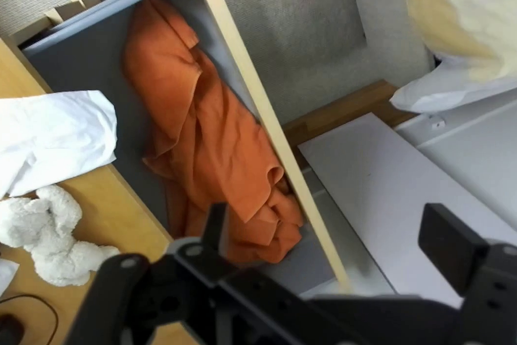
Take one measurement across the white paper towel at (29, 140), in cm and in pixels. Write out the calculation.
True size ≈ 13.0 cm
Opposite edges: (26, 97), (34, 189)
Apparent size = √((34 - 26)² + (189 - 97)²) = 92 px
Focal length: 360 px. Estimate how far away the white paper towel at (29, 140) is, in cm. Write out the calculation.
Depth = focal length · true size / apparent size = 360 · 13.0 / 92 = 50.9 cm
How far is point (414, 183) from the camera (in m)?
1.138
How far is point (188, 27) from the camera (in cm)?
65.8
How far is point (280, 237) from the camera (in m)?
0.886
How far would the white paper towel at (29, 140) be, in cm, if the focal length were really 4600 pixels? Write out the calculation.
Depth = focal length · true size / apparent size = 4600 · 13.0 / 92 = 650.0 cm
